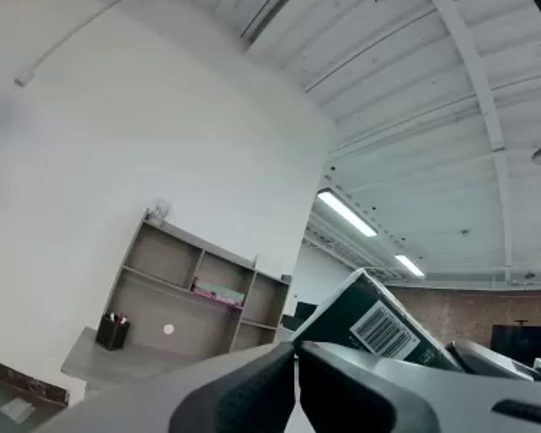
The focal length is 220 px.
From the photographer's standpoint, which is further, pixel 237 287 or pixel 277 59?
pixel 277 59

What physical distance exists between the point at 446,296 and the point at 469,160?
329.6 centimetres

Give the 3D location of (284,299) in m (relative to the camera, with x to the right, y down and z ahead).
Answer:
(0.076, 0.468, 1.170)

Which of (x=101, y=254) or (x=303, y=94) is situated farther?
(x=303, y=94)

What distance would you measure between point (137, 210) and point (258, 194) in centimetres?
65.5

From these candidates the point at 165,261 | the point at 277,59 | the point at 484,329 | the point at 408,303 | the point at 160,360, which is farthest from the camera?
the point at 408,303

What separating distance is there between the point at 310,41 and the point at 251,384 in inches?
73.25

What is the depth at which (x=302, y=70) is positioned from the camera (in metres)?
1.56

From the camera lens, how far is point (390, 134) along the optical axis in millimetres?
1769

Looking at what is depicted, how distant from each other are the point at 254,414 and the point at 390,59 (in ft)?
6.15

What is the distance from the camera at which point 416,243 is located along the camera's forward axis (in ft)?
9.90

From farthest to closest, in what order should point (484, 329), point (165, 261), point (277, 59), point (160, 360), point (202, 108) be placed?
point (484, 329) > point (277, 59) > point (202, 108) > point (165, 261) > point (160, 360)

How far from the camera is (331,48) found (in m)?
1.34

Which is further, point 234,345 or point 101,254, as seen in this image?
point 234,345

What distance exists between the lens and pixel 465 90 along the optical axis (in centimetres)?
111.2

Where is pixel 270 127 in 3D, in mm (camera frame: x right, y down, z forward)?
(-7, -596, 1429)

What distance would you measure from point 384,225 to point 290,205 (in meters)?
2.22

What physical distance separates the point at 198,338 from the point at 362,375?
1.13 meters

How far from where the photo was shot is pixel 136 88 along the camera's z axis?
3.166 feet

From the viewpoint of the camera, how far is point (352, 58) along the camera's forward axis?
4.433 ft

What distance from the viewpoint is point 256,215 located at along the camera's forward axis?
4.145ft

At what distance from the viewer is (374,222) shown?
3038mm

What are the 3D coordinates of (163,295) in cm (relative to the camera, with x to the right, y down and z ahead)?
(-49.8, 35.1, 92.5)
